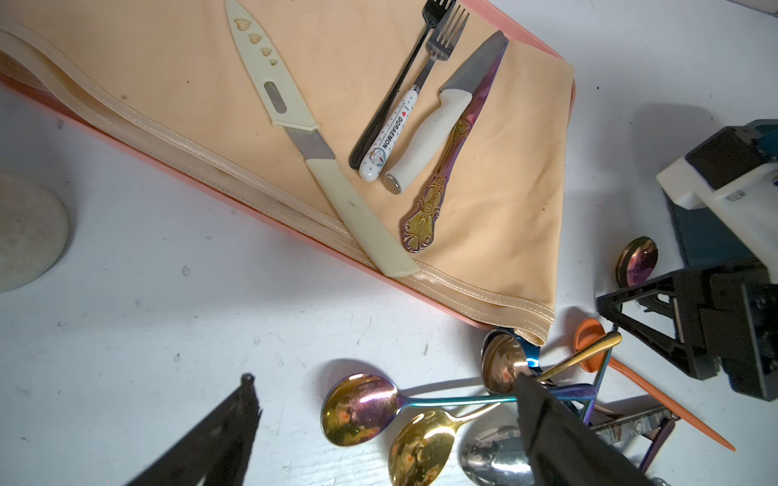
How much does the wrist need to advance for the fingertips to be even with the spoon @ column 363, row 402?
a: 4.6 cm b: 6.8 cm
a
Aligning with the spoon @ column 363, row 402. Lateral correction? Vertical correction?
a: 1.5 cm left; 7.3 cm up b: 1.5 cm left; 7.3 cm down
b
